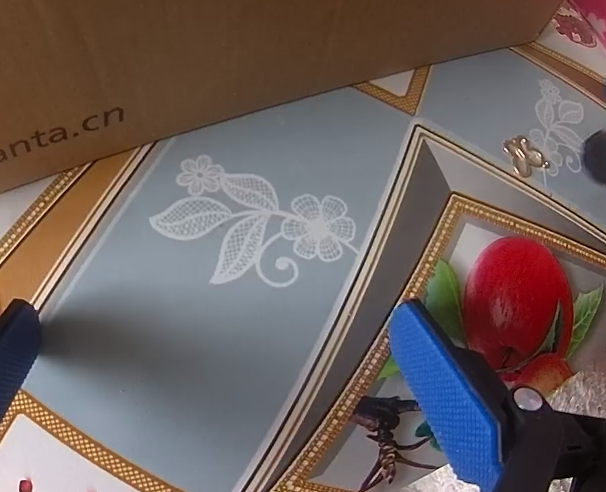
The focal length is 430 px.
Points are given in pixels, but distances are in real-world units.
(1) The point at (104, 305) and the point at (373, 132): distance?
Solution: 103mm
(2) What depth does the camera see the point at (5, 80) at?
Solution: 74mm
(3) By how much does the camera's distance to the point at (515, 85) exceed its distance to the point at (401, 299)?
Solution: 43mm
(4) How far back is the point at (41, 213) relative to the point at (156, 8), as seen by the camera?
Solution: 36mm
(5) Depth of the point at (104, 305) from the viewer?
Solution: 111mm
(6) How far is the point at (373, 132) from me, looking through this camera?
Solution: 145mm
